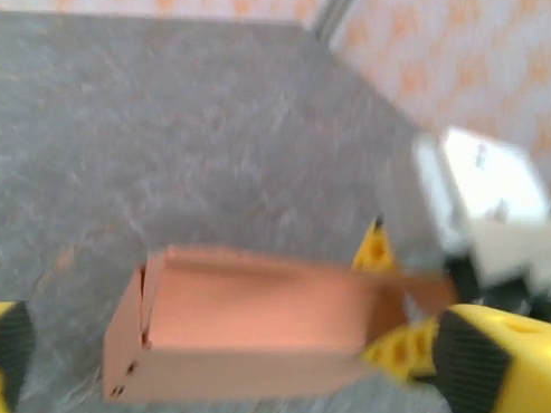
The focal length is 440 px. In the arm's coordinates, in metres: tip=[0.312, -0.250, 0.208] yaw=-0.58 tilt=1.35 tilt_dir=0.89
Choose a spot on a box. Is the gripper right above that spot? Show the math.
Box: at (246, 324)
Going straight down, the gripper lands: below the image
Error right in the image ~ 0.043 m
Error up in the image ~ 0.059 m
Image right, in the arm's axes = (cos(yaw), sin(yaw)) = (cos(-0.58), sin(-0.58)) = (0.836, -0.548)
Image up, in the arm's axes = (-sin(yaw), cos(yaw)) = (0.548, 0.836)
Move = error right * image right + error up * image up = 0.043 * (0.836, -0.548) + 0.059 * (0.548, 0.836) = (0.068, 0.026) m
Goal = tip + move = (0.312, -0.250) + (0.068, 0.026) = (0.380, -0.224) m
Distance to move = sqrt(0.068**2 + 0.026**2) = 0.073 m
Lined up (within 0.02 m)? 0.073 >= 0.02, so no
